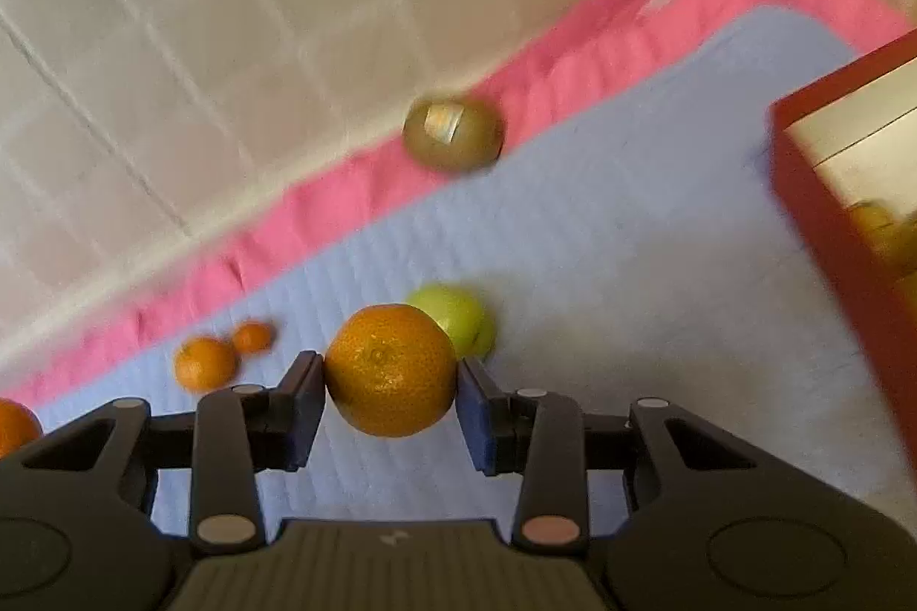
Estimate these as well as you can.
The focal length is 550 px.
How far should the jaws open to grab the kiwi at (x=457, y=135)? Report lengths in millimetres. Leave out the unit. 67
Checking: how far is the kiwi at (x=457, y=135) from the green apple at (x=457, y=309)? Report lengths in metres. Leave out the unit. 0.126
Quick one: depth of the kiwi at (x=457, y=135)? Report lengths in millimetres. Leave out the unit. 344
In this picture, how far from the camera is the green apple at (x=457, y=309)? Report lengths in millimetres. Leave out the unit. 267
